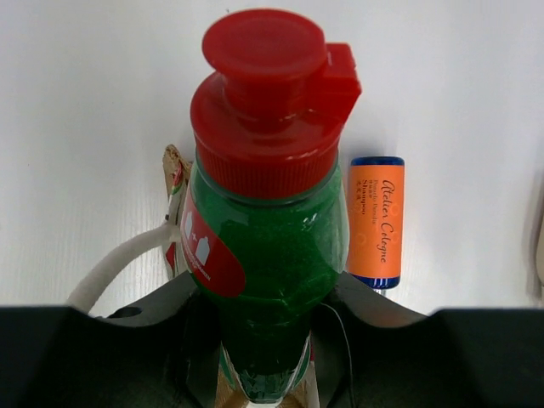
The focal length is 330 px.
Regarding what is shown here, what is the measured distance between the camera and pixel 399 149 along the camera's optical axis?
1.292 ft

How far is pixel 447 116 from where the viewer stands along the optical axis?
403mm

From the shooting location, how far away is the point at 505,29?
411 mm

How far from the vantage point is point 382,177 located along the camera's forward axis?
331mm

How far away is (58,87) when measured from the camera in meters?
0.321

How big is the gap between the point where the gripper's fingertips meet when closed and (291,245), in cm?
7.7

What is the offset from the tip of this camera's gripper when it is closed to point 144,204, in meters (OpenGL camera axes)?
(-0.132, 0.022, -0.194)

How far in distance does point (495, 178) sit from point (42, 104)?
523mm

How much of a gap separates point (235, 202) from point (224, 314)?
39mm

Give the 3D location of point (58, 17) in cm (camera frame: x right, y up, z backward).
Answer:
(-20.9, 18.4, -31.8)

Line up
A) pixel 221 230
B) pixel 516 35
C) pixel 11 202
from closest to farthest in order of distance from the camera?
1. pixel 221 230
2. pixel 11 202
3. pixel 516 35

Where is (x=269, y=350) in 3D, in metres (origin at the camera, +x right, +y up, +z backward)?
(-0.001, -0.043, -0.098)

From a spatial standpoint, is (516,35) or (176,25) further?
(516,35)

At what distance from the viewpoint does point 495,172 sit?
0.420 m

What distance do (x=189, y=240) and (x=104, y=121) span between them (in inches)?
12.00

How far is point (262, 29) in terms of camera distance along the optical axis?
6.1cm

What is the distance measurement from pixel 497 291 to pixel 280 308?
46.4cm

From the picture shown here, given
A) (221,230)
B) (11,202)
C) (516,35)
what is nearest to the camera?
(221,230)

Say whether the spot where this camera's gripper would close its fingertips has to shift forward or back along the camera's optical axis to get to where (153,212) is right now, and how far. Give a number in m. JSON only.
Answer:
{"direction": "forward", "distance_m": 0.196}

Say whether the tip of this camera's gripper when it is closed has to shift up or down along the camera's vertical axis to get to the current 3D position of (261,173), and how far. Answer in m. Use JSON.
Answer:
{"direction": "up", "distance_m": 0.026}

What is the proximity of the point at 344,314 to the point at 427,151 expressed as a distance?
38.1 cm

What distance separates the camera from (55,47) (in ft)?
1.046

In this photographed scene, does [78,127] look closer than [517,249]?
Yes

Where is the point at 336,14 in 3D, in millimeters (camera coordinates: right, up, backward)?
(71, 217, -370)

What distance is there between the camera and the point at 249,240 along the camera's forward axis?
0.072 meters

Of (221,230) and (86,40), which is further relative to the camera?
(86,40)
